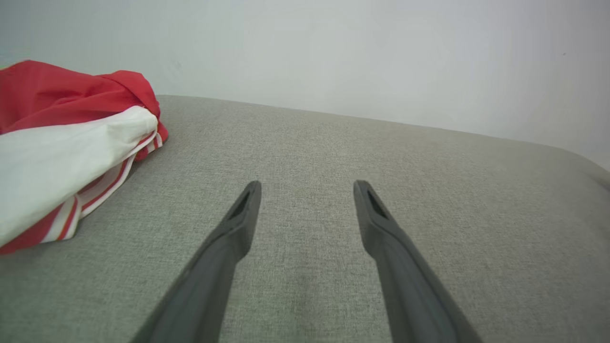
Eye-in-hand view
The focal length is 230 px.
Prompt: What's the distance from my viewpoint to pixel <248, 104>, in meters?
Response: roughly 0.39 m

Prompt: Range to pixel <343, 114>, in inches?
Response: roughly 24 in

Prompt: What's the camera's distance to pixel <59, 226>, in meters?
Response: roughly 0.15 m

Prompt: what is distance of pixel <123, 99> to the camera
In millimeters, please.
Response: roughly 216 mm

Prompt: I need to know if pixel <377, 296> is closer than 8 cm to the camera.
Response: no

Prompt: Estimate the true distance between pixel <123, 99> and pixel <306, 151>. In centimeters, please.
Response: roughly 19 cm

